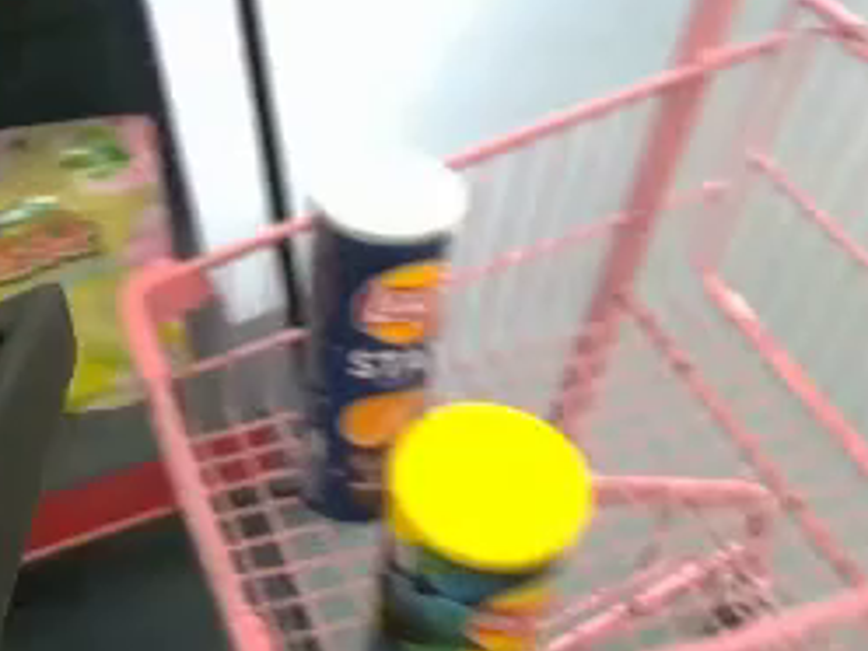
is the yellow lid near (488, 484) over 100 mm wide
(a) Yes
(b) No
b
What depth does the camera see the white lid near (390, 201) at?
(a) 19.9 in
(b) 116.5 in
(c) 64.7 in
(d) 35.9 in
a
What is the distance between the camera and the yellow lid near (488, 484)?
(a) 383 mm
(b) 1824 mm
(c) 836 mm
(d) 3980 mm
a
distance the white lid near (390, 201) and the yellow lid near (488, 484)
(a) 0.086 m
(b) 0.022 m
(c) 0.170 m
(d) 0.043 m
c
